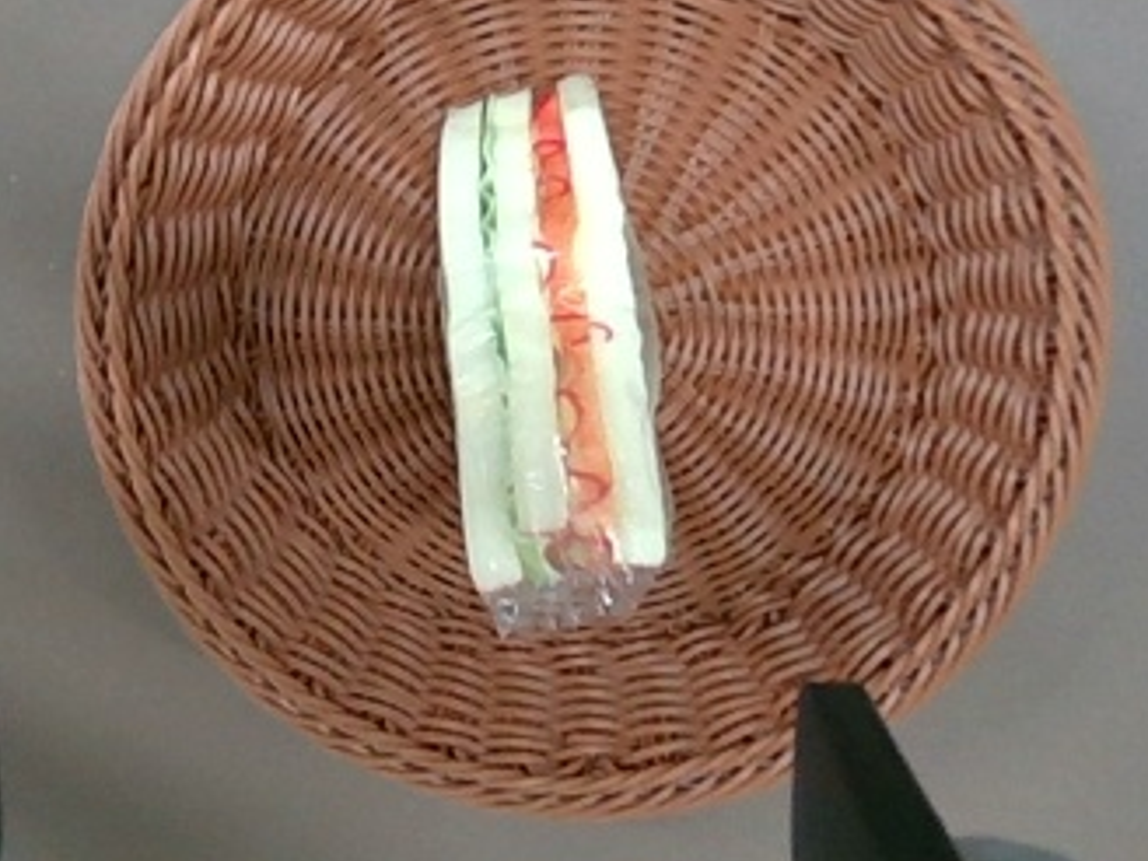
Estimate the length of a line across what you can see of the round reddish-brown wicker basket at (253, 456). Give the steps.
Actual span ≈ 29.1 cm
Opposite edges: (142, 554), (1040, 66)
Span in pixels = √((1040 - 142)² + (554 - 66)²) = 1022 px
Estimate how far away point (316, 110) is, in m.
0.420
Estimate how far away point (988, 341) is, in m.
0.408
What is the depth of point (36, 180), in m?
0.437
